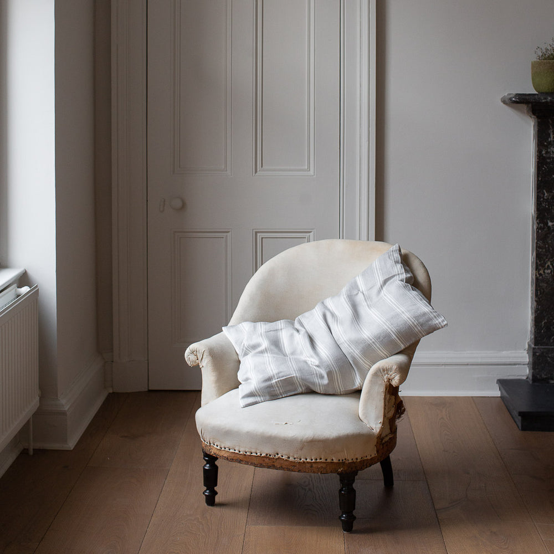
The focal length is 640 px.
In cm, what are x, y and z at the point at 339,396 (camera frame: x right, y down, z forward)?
(20, 38, 203)

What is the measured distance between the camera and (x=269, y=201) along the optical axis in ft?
10.2

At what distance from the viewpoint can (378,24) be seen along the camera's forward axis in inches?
118

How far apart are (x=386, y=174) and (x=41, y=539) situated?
214cm

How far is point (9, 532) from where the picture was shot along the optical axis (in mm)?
1897

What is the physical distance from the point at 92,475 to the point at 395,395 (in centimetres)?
113

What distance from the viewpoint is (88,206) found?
2959 mm

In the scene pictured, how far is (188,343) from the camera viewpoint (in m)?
3.21

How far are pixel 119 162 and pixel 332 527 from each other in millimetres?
1957

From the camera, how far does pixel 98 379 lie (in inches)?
120

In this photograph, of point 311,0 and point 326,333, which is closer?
point 326,333

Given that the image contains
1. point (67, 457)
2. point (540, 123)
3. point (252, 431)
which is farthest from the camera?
point (540, 123)

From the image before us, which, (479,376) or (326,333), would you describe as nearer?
(326,333)

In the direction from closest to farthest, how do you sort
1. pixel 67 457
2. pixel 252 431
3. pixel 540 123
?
pixel 252 431 → pixel 67 457 → pixel 540 123

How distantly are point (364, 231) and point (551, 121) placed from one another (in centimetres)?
100

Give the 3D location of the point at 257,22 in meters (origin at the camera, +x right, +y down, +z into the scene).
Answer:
(-0.09, -1.21, 3.03)

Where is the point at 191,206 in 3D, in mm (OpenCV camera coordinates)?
(-418, -345, 3131)

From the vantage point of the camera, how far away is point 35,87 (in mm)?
2389

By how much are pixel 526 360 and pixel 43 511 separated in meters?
2.31

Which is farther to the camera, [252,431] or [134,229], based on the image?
[134,229]

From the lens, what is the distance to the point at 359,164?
3.06 metres

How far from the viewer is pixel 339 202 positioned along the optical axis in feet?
10.2

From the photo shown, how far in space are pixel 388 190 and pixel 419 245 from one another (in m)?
0.31
